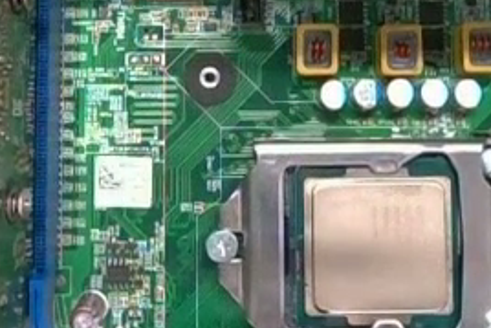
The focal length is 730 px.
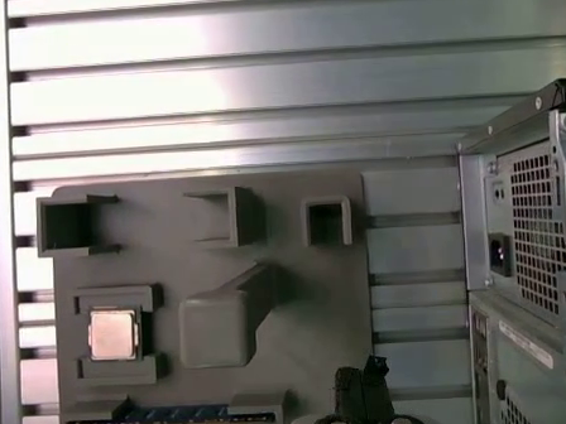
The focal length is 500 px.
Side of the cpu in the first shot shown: right.
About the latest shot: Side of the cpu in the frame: left.
